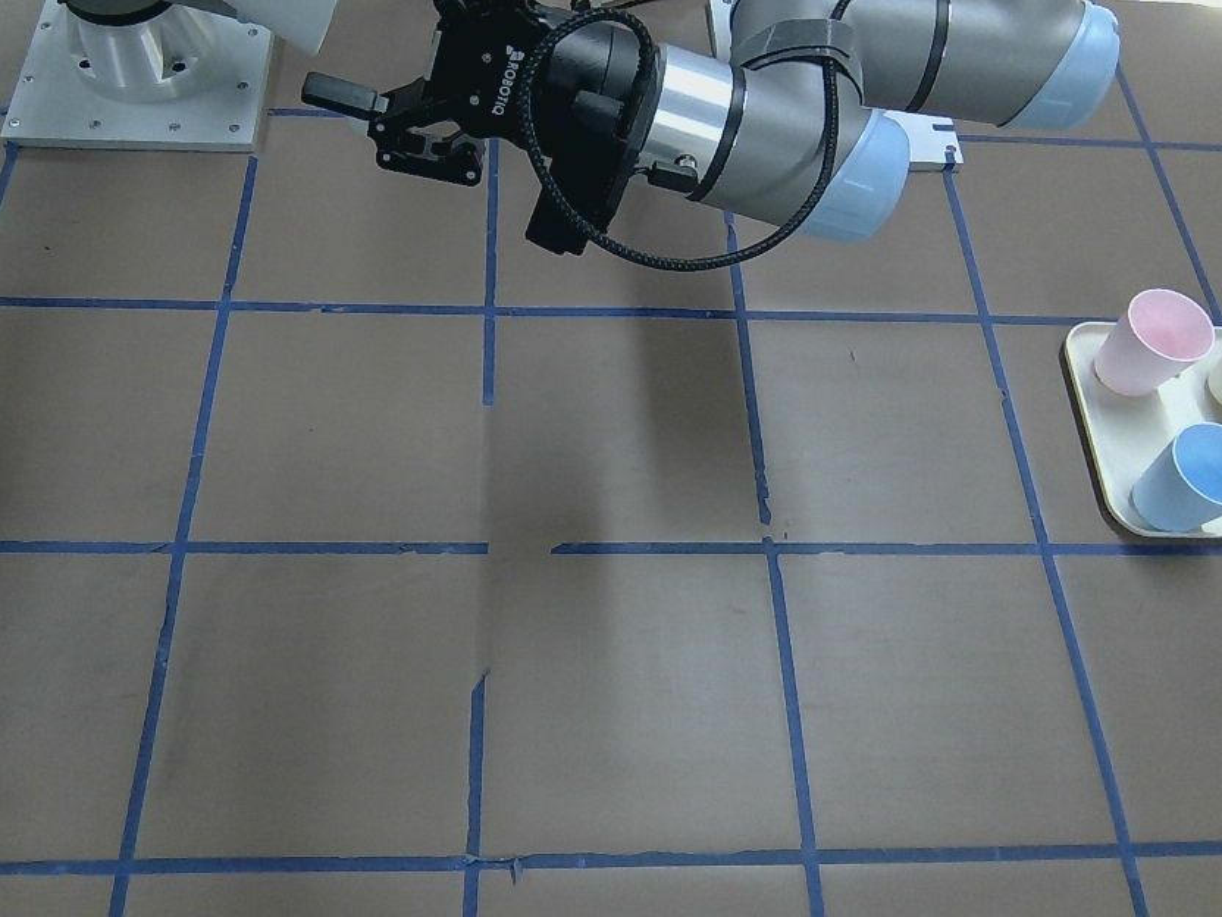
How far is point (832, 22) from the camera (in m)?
0.58
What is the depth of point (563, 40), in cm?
51.4
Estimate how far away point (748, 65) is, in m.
0.59
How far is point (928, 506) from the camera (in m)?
0.89
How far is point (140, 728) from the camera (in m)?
0.77
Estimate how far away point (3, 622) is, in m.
0.80
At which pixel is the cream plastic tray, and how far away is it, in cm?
(1169, 462), 84.5 cm
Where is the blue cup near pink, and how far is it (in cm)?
(1208, 469), 87.6 cm
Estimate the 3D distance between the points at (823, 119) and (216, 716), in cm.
60.5
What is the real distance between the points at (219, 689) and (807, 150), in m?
0.59
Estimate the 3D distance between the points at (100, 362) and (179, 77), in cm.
33.4
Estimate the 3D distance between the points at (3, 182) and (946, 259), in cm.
94.9
